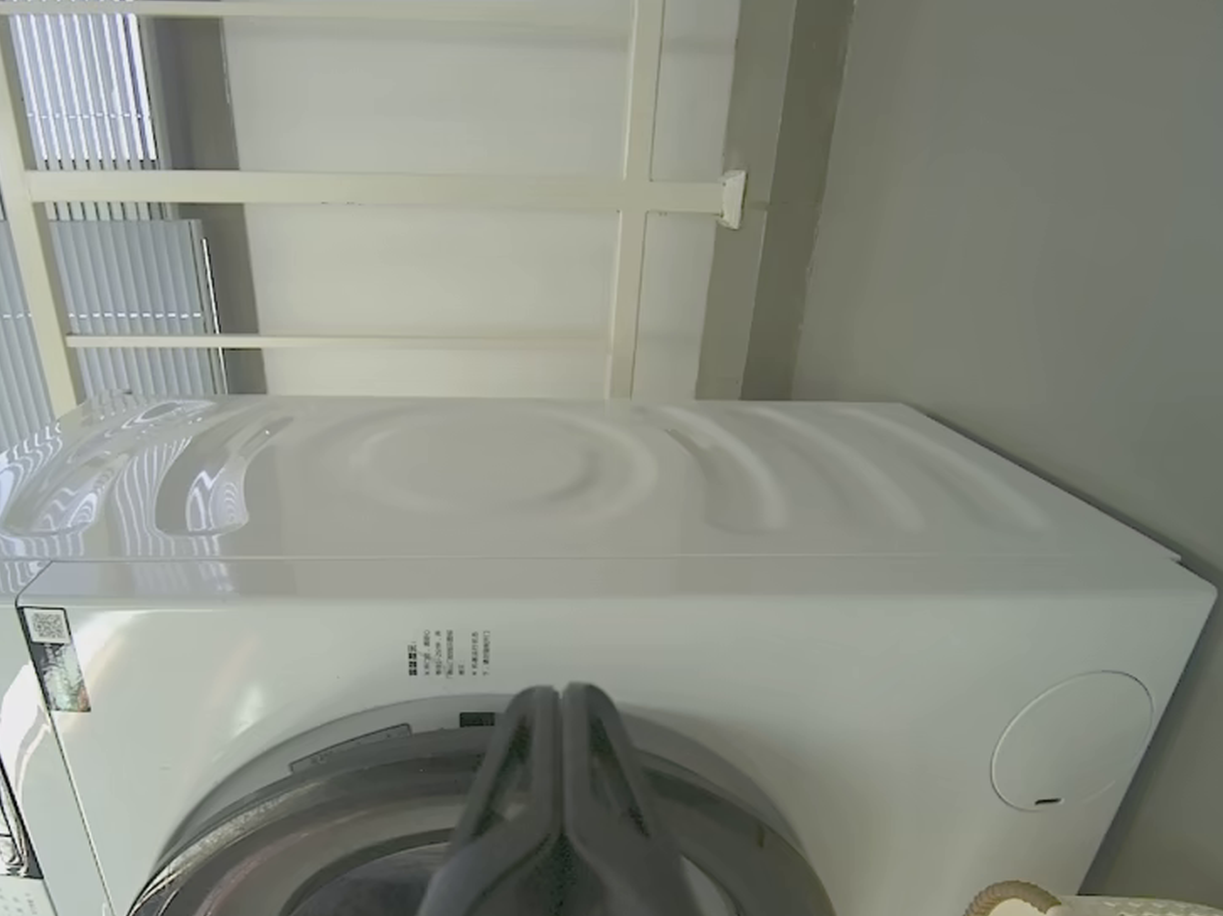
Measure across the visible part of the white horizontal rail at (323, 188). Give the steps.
Real span ≈ 77.5 cm
Edges: (24, 182), (728, 198)
Apparent span = √((728 − 24)² + (198 − 182)²) = 704 px
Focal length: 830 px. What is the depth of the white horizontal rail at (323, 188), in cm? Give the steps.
Depth = focal length × real span ÷ apparent span = 830 × 77.5 ÷ 704 = 91.4 cm
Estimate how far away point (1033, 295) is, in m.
0.639
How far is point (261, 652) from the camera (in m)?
0.419
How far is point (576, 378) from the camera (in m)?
1.087
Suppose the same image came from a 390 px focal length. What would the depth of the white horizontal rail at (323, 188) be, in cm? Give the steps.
Depth = focal length × real span ÷ apparent span = 390 × 77.5 ÷ 704 = 42.9 cm
